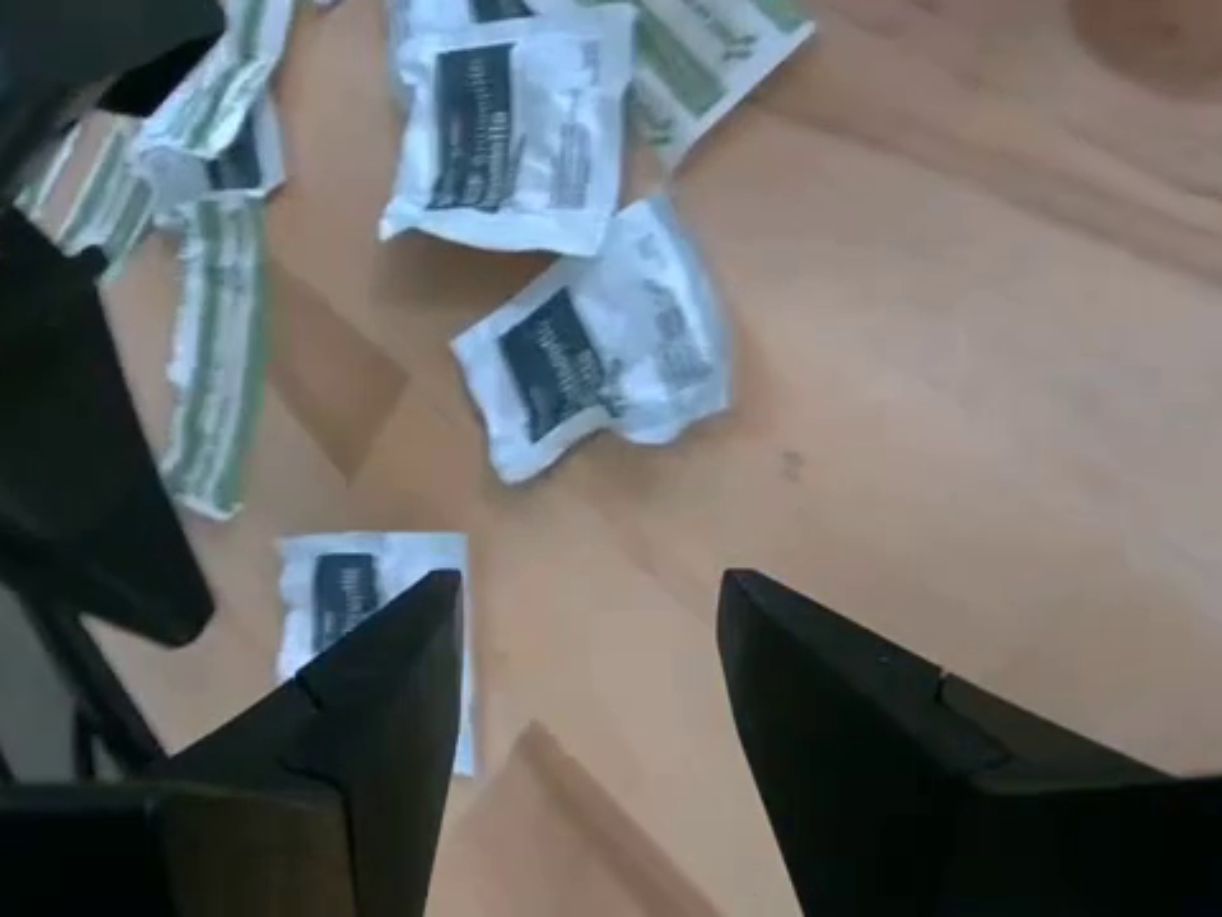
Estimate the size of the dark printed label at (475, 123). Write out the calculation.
Actual size ≈ 3.3 cm
Opposite edges: (472, 207), (478, 49)
Size in pixels = sqrt((478 - 472)^2 + (207 - 49)^2) = 158 px
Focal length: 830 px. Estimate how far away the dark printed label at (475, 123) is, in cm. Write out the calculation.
Distance = focal length * actual size / size in pixels = 830 * 3.3 / 158 = 17.3 cm
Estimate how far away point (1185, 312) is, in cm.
11.5
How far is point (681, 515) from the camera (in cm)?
15.3
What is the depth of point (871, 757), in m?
0.068
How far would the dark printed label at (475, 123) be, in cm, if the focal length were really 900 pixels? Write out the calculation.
Distance = focal length * actual size / size in pixels = 900 * 3.3 / 158 = 18.8 cm
